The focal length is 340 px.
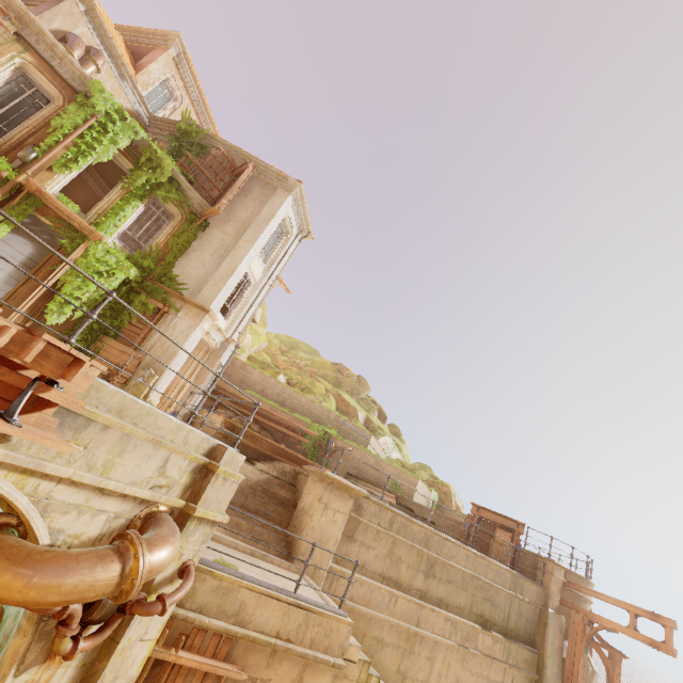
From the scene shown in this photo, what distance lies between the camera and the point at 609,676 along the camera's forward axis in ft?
47.6

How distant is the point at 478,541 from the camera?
1553 centimetres

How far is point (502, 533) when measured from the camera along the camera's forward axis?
14914mm

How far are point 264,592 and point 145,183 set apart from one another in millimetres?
15417

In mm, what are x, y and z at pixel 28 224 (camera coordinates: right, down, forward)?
(-10834, -4042, 11812)

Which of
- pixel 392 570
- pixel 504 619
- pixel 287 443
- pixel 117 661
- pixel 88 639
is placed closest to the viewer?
pixel 88 639

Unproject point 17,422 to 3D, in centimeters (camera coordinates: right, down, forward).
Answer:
(-283, 70, 298)

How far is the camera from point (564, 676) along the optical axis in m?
12.8

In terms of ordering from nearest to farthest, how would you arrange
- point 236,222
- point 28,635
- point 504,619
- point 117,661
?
1. point 28,635
2. point 117,661
3. point 504,619
4. point 236,222

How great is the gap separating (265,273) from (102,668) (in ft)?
53.1

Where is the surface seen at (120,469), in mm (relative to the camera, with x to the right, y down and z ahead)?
(-2938, 1692, 4531)

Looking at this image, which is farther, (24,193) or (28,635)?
(24,193)

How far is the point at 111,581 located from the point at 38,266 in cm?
1281

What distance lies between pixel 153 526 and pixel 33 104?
15521 mm

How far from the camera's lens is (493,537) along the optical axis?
50.8ft

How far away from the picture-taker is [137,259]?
14266mm

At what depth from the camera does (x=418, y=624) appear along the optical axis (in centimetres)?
1070

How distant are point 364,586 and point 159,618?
6.79m

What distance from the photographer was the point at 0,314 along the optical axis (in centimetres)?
1130

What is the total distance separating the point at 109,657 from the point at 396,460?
2327cm

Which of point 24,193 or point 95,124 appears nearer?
point 24,193

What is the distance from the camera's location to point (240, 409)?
58.3ft

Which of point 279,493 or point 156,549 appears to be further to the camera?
point 279,493
